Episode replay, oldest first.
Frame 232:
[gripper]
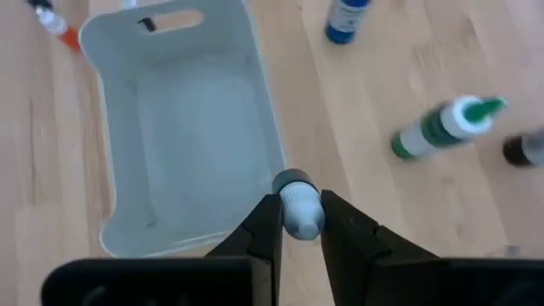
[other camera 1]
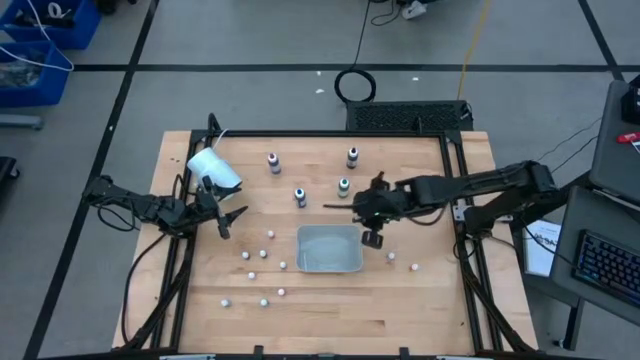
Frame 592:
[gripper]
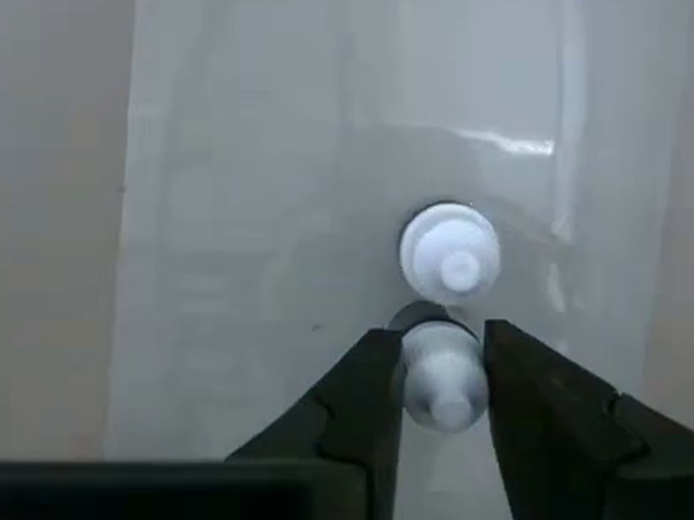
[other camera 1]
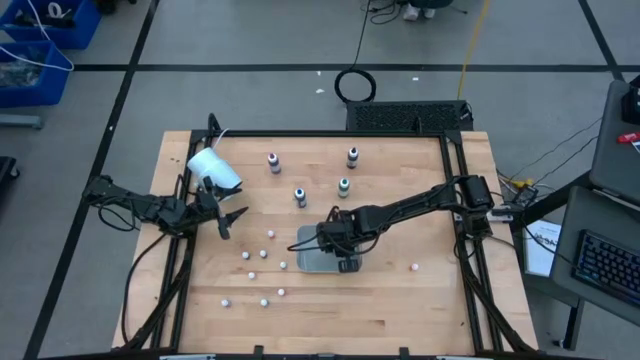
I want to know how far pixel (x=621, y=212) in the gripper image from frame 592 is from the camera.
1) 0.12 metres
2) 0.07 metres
1
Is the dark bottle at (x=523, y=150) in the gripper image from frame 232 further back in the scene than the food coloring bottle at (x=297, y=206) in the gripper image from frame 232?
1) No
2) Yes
2
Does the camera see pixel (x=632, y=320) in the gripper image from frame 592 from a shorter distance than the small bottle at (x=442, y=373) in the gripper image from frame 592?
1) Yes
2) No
2
